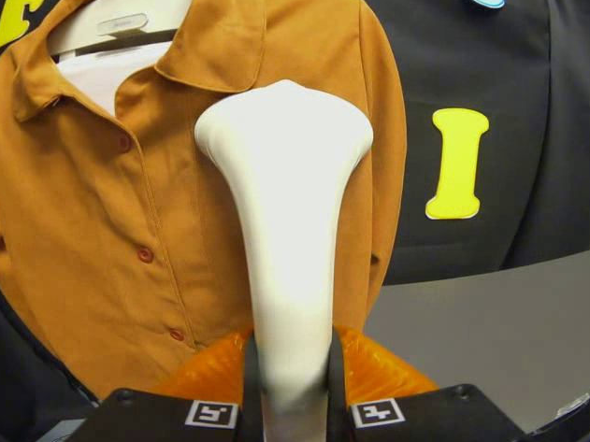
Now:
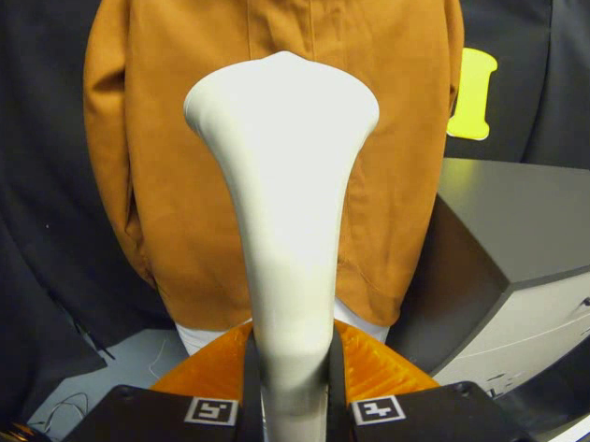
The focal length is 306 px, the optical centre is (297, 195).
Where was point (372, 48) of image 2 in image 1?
hidden
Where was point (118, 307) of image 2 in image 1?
hidden
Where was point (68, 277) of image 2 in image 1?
hidden
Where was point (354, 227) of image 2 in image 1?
hidden
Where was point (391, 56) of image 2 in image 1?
hidden
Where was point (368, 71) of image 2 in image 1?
hidden
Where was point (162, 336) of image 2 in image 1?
hidden
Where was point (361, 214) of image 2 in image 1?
hidden
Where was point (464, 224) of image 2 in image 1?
hidden
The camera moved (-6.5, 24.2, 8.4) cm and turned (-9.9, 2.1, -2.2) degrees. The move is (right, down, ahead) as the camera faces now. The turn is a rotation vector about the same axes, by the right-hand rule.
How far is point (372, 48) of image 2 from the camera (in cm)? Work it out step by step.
Same point in image 1: hidden, so can't triangulate
Depth: about 26.5 cm
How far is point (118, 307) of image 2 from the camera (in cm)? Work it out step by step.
Same point in image 1: hidden, so can't triangulate
Depth: about 96.0 cm
